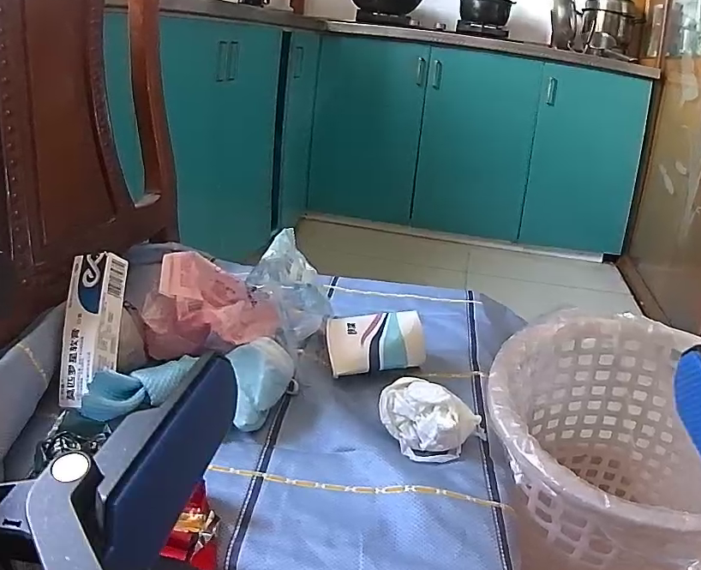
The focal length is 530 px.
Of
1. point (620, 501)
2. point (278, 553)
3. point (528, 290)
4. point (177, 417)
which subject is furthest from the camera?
point (528, 290)

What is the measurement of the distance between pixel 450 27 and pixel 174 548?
230.0 cm

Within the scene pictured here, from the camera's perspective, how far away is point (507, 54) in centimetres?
169.7

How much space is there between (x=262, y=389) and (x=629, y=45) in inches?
86.35

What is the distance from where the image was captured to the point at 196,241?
1.306 meters

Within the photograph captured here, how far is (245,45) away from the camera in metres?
1.291

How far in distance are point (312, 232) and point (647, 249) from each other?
1.233 meters

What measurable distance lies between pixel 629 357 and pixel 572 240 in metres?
1.579

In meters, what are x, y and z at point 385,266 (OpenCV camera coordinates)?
(0.119, -0.065, 1.811)

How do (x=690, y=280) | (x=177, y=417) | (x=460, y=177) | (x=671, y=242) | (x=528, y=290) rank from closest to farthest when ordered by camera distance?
(x=177, y=417), (x=690, y=280), (x=671, y=242), (x=528, y=290), (x=460, y=177)

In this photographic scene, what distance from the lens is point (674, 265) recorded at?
1.355m

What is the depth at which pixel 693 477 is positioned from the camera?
43.1 centimetres

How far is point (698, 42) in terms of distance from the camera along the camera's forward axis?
1.232 metres

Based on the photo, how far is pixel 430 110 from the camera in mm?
1848

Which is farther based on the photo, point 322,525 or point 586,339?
point 586,339

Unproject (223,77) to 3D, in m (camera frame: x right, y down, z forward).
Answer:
(-0.337, -0.501, 1.229)

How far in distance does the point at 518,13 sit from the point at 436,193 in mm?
919

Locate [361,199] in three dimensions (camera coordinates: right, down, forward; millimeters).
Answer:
(40, -334, 2052)

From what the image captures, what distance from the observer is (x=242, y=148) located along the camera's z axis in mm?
1445

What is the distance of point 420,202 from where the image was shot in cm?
200.0

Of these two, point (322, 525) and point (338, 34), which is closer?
point (322, 525)

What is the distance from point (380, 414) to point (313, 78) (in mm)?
1684

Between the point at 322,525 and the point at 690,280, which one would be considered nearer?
the point at 322,525
